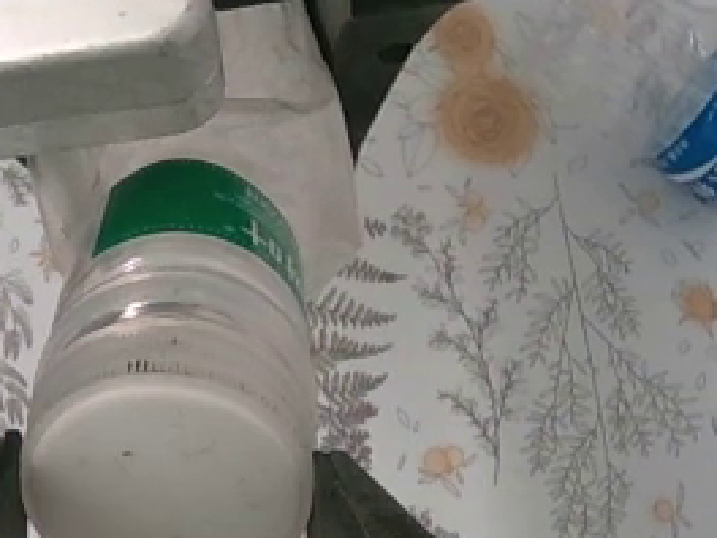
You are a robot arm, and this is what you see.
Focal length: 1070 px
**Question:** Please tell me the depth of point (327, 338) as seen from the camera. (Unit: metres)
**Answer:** Maybe 0.449 metres.

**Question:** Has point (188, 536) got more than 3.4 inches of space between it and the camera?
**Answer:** yes

